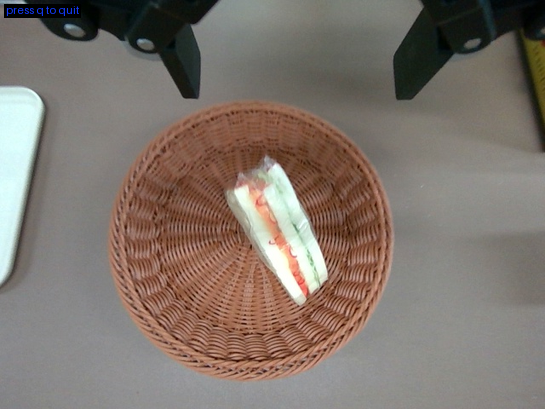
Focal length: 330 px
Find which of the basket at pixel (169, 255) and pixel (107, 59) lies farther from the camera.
Pixel (107, 59) is the more distant one.
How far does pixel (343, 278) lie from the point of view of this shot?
It's 14.4 inches away.
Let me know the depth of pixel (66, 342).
13.9 inches or so.
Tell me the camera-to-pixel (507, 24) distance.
The depth is 4.0 inches.
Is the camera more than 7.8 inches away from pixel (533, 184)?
Yes.
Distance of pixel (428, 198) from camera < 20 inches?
Yes.
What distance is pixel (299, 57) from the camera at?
Somewhere near 18.5 inches.
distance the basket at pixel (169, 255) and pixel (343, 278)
That's roughly 7.7 inches.
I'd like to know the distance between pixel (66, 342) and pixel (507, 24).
Roughly 17.3 inches.
